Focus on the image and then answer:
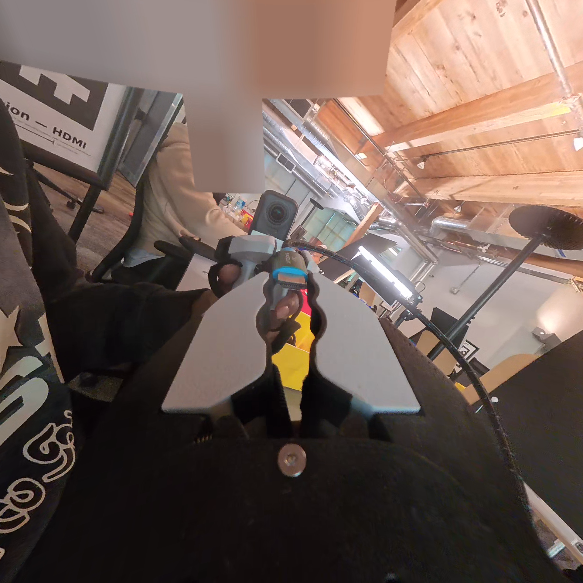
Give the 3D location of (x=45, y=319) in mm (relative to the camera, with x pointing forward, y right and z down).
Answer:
(233, -235, 26)

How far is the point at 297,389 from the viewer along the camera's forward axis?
0.519m

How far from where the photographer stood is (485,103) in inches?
105.18

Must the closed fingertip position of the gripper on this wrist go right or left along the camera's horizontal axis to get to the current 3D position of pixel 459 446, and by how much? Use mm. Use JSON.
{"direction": "right", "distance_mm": 39}

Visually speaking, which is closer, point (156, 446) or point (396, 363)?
point (156, 446)

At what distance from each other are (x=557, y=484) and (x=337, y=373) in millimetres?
597

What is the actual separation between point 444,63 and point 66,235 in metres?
3.973

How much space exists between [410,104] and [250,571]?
4791 millimetres

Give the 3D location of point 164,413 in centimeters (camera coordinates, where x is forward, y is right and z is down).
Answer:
(6.2, -3.2, 3.1)

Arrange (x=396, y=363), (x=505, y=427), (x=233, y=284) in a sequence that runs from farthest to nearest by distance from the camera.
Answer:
1. (x=505, y=427)
2. (x=233, y=284)
3. (x=396, y=363)

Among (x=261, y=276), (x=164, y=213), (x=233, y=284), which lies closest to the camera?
(x=261, y=276)

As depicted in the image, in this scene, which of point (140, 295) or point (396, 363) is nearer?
point (396, 363)

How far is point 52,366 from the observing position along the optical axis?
223 millimetres

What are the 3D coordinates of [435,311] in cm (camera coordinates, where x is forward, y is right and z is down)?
(200.4, 118.3, 16.5)

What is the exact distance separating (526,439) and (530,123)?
373.6cm

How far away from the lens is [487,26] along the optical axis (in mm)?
2176

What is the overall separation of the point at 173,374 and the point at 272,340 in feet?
0.476

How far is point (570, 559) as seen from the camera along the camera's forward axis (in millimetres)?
2226

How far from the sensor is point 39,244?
263 millimetres

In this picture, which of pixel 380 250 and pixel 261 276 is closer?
pixel 261 276

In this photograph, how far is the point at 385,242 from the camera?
1364 millimetres

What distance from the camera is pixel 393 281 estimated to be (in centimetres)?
93.1

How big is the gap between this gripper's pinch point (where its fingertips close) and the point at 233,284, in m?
0.068

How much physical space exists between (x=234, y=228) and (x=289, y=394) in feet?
2.457

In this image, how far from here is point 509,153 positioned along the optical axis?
3169 millimetres

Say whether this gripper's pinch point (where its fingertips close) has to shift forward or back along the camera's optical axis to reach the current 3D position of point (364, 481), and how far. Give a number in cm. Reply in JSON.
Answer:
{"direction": "back", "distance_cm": 9.8}

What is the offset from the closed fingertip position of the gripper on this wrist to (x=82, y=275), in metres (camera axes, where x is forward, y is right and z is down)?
(0.202, -0.296, -0.014)
